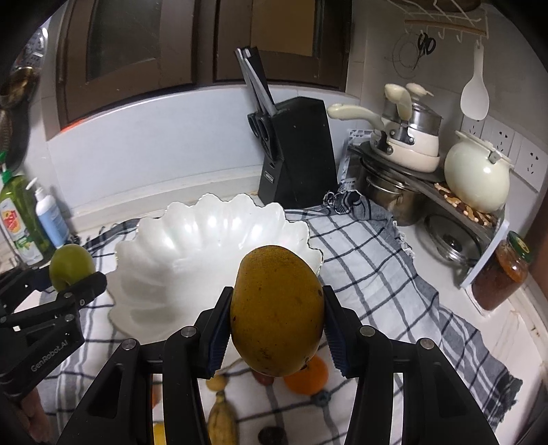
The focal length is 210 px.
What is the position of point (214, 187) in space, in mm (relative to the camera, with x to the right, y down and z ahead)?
(-142, -109, 458)

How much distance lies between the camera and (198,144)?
0.40m

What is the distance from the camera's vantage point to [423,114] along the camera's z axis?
292mm

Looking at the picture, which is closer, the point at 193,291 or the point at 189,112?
the point at 193,291

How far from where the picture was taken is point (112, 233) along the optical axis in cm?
34.1

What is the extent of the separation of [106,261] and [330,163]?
487 millimetres

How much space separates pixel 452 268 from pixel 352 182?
33.2 cm

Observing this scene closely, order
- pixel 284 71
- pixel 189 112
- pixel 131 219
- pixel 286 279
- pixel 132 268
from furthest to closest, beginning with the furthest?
pixel 284 71, pixel 131 219, pixel 189 112, pixel 132 268, pixel 286 279

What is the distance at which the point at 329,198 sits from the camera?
45.5cm

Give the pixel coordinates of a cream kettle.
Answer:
[478,175]

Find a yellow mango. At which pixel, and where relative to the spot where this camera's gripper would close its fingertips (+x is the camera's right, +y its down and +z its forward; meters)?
[276,308], offset (-0.001, -0.005, -0.041)

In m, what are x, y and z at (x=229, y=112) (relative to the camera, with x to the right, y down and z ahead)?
(-0.098, -0.253, 0.376)

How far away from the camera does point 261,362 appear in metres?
0.08

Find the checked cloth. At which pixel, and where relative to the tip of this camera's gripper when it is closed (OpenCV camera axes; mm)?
(376, 259), offset (174, 7, 213)

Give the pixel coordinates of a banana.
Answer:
(221, 417)

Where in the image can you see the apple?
[70,261]

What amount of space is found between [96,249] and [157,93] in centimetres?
34.4

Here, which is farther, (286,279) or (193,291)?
(193,291)

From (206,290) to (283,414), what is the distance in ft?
0.64

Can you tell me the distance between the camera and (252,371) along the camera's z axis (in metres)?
0.20

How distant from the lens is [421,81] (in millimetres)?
317

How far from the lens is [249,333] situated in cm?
8.4

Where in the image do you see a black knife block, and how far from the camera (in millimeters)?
(296, 150), 356 millimeters
